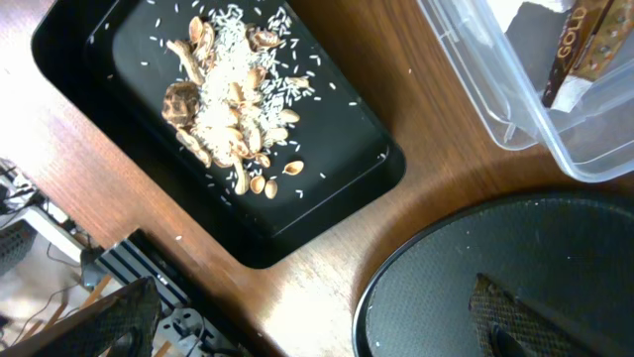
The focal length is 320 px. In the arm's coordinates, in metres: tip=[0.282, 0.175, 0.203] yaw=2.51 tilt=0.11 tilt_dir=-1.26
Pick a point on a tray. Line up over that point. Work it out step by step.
Tray: pixel (89, 56)
Where the gripper would land: (339, 128)
Offset right in the image ≈ -0.226 m
Offset up in the image ≈ 0.059 m
Image right, in the arm's axes = (cos(yaw), sin(yaw)) = (cos(2.51), sin(2.51)) = (-0.807, 0.590)
Image up, in the arm's axes = (-sin(yaw), cos(yaw)) = (-0.590, -0.807)
Move = offset right × image right + offset up × image up = -0.226 × (-0.807, 0.590) + 0.059 × (-0.590, -0.807) = (0.148, -0.181) m
Target = tip + move = (0.282, 0.175) + (0.148, -0.181) = (0.430, -0.006) m
Distance to move = √(0.148² + (-0.181)²) = 0.234 m
Lined up before the move (within 0.02 m)? 0.234 ≥ 0.02, so no
